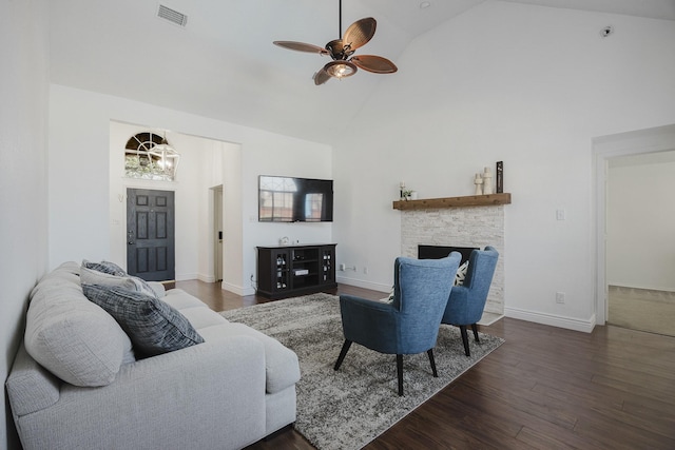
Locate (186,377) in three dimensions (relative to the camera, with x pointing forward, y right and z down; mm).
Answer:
(1308, -635, 642)

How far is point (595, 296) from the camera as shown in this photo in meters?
3.68

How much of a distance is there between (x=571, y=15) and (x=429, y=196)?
2611mm

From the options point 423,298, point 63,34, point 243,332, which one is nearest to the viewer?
point 243,332

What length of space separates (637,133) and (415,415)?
3621mm

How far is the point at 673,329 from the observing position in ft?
11.1

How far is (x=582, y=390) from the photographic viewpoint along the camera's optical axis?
2176 millimetres

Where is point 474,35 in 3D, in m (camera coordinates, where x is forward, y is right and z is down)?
(4.26, 1.87, -2.60)

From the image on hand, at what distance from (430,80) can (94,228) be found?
502 centimetres

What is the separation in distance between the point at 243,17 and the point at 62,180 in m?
2.79

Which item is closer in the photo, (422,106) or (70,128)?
(70,128)

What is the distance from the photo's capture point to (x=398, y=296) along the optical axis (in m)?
2.08

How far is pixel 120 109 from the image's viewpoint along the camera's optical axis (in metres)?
3.98

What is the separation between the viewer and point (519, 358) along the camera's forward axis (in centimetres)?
270

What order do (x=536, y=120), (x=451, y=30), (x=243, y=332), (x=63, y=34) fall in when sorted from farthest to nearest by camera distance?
1. (x=451, y=30)
2. (x=536, y=120)
3. (x=63, y=34)
4. (x=243, y=332)

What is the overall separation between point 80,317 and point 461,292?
2.56 m

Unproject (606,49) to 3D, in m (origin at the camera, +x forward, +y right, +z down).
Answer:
(3.26, 2.82, -1.84)

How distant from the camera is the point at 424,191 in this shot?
193 inches

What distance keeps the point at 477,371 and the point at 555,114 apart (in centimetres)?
307

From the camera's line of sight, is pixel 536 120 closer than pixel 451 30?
Yes

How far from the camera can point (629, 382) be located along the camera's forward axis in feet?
7.51

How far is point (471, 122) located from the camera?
14.2 feet

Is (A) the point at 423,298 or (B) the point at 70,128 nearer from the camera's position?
(A) the point at 423,298
